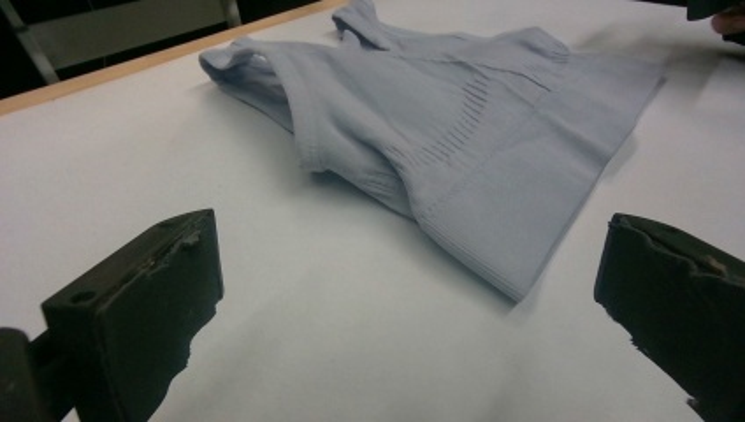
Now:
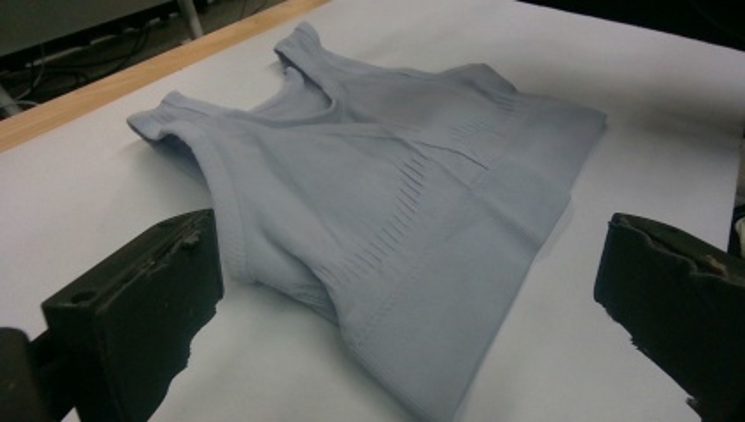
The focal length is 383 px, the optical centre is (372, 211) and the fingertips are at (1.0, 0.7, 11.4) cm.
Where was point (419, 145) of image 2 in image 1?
[481, 67]
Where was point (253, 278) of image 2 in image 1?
[323, 164]
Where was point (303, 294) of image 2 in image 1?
[370, 181]
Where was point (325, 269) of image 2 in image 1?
[397, 151]
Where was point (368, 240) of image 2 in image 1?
[434, 138]
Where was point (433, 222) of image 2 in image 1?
[497, 130]
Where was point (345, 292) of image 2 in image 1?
[415, 173]
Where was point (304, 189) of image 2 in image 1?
[372, 94]
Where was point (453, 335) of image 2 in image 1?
[523, 223]
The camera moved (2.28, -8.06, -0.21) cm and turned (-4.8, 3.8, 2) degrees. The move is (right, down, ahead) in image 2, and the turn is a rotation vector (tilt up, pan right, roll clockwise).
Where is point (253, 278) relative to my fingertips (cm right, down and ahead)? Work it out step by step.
Same point in image 1: (323, 164)
Lens distortion: small
Without the rotation = (323, 164) rotated by (4.8, -3.8, -2) degrees = (294, 133)
Parallax in y = 133 - 278 = -145 px
Pixels from centre = 133 - 211 = -78 px
Depth = (focal length * move down - pixels from centre * move ahead) / parallax = (383 * (-8.06) - (-78) * (-0.21)) / (-145) = (-3086.98 - 16.38) / (-145) = -3103.36 / (-145) = 21.4 cm
Right of the camera = (x - centre x) * depth / focal length = (253 - 372) * 21.4 / 383 = -6.6 cm
Down from the camera = (y - centre y) * depth / focal length = (278 - 211) * 21.4 / 383 = 3.7 cm
From the fingertips = (right, down, depth) - fingertips = (-6.6, 3.7, 21.4) - (1.0, 0.7, 11.4) = (-7.6, 3.0, 10.0) cm
Between the fingers? no
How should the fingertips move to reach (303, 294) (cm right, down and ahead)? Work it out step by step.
Same point in image 1: (370, 181)
Lens distortion: small
Without the rotation = (370, 181) rotated by (4.8, -3.8, -2) degrees = (343, 149)
Parallax in y = 149 - 294 = -145 px
Pixels from centre = 149 - 211 = -62 px
Depth = (focal length * move down - pixels from centre * move ahead) / parallax = (383 * (-8.06) - (-62) * (-0.21)) / (-145) = (-3086.98 - 13.02) / (-145) = -3100 / (-145) = 21.4 cm
Right of the camera = (x - centre x) * depth / focal length = (303 - 372) * 21.4 / 383 = -3.9 cm
Down from the camera = (y - centre y) * depth / focal length = (294 - 211) * 21.4 / 383 = 4.6 cm
From the fingertips = (right, down, depth) - fingertips = (-3.9, 4.6, 21.4) - (1.0, 0.7, 11.4) = (-4.9, 3.9, 10.0) cm
Between the fingers? no
